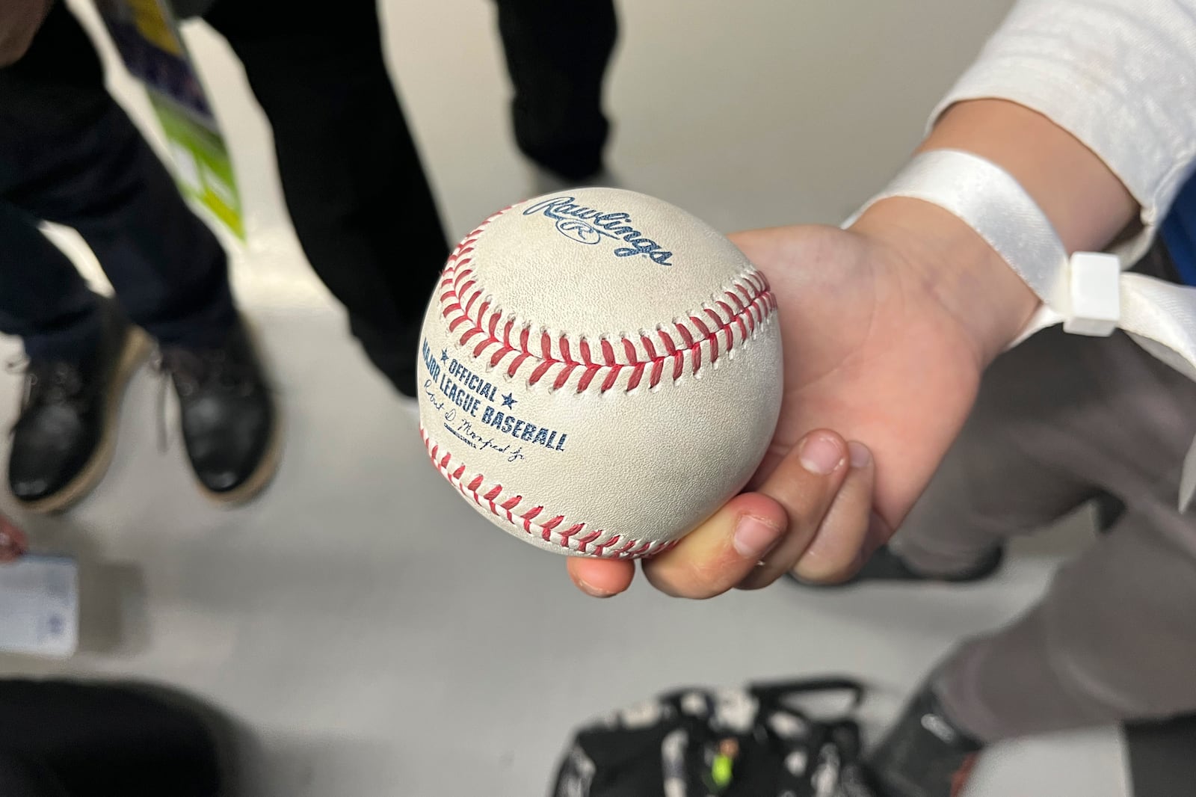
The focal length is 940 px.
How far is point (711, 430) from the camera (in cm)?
19.0
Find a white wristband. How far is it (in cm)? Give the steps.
Location: (1016, 238)
Edges: (916, 157), (1117, 320)
Apparent size = sqrt((1117 - 916)^2 + (320 - 157)^2) = 259 px
Actual size: about 6.1 cm
Distance = focal length * actual size / apparent size = 940 * 6.1 / 259 = 22.1 cm
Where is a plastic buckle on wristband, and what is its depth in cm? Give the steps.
Location: (1093, 293)
Edges: (1092, 335), (1096, 253)
Apparent size = sqrt((1096 - 1092)^2 + (335 - 253)^2) = 82 px
Actual size: about 1.8 cm
Distance = focal length * actual size / apparent size = 940 * 1.8 / 82 = 20.6 cm
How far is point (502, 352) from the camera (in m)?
0.185
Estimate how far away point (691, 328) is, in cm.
18.7
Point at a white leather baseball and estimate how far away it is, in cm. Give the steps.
Location: (599, 371)
Edges: (596, 188), (603, 554)
Apparent size = sqrt((603 - 596)^2 + (554 - 188)^2) = 366 px
Actual size: about 7.4 cm
Distance = focal length * actual size / apparent size = 940 * 7.4 / 366 = 19.0 cm
